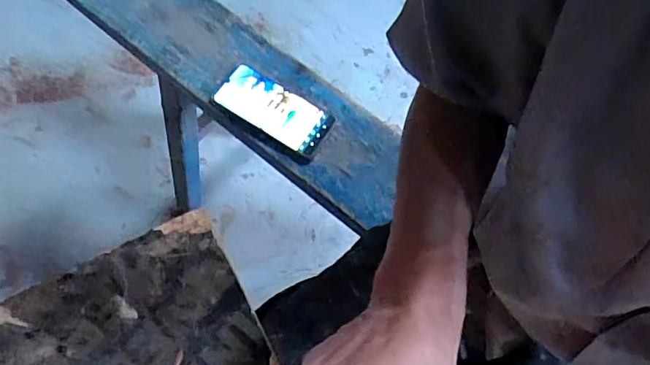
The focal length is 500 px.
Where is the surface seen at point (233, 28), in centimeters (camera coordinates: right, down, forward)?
(-13.4, -22.7, 73.9)

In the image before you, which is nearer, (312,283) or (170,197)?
(312,283)

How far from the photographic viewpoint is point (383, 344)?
11.38 inches

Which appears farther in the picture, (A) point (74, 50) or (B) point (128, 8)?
(A) point (74, 50)

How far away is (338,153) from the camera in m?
0.674

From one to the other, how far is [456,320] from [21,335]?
310 millimetres

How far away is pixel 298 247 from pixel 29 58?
0.816 m

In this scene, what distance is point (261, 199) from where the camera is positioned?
1.146m

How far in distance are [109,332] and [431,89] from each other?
11.86 inches

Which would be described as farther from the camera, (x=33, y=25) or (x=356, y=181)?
(x=33, y=25)

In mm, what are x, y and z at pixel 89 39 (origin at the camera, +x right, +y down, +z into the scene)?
(-579, -351, 1238)

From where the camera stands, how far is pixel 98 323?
378 millimetres

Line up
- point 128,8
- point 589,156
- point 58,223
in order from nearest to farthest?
point 589,156
point 128,8
point 58,223

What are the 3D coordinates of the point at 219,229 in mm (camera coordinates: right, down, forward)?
(-236, 105, 1126)

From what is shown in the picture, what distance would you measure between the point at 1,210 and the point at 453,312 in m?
1.112

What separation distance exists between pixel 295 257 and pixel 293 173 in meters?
0.445

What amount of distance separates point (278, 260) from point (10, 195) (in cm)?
61.3

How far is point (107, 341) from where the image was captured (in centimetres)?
37.4

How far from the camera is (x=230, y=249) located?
41.93 inches

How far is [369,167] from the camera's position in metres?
0.656

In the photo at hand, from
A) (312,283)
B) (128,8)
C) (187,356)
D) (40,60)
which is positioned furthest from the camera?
(40,60)

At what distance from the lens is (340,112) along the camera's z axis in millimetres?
697

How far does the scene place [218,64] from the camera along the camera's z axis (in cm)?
72.0
